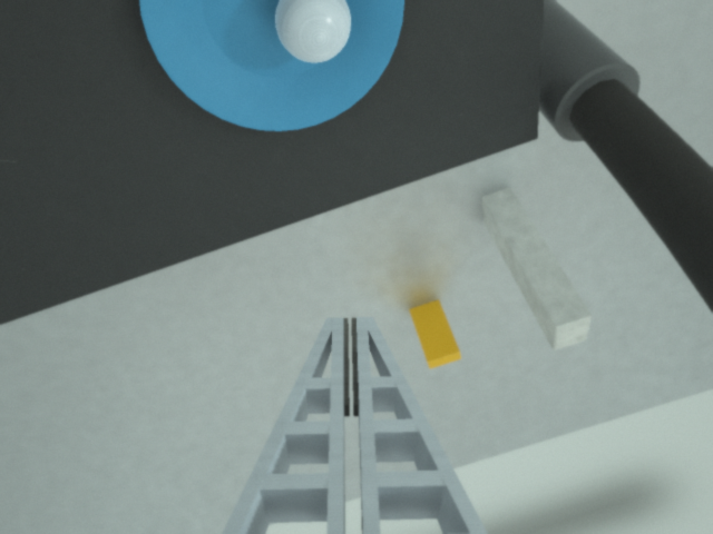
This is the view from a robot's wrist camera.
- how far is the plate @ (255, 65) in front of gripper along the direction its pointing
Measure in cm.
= 33.6
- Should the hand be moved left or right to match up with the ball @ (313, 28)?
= left
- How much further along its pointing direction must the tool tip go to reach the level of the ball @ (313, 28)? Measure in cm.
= 28.3
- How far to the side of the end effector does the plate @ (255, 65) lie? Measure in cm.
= left by 7.6
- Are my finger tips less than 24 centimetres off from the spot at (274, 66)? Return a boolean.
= False
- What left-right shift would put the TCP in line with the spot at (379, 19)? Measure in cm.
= right by 2.8
